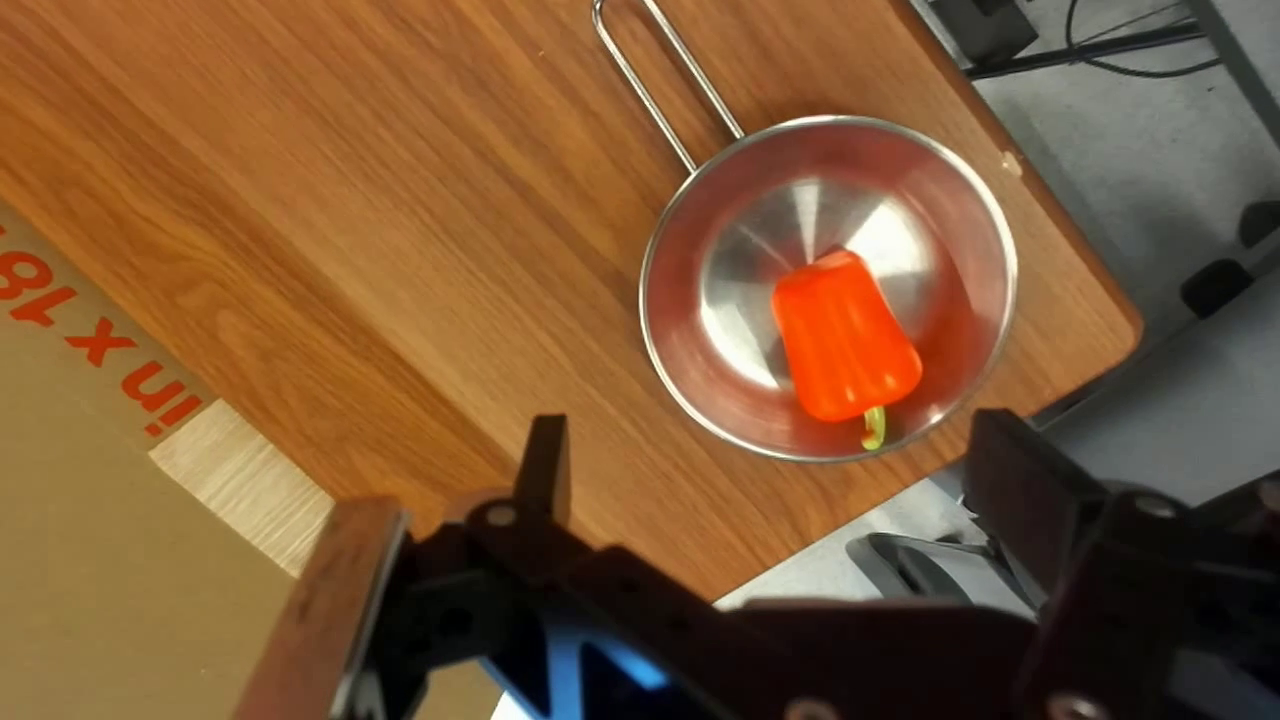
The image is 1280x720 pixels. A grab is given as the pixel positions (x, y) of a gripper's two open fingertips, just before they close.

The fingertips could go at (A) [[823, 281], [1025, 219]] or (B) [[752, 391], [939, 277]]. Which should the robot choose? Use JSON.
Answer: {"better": "B", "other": "finger_hits_object"}

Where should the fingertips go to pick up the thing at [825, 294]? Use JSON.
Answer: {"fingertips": [[758, 358], [916, 286]]}

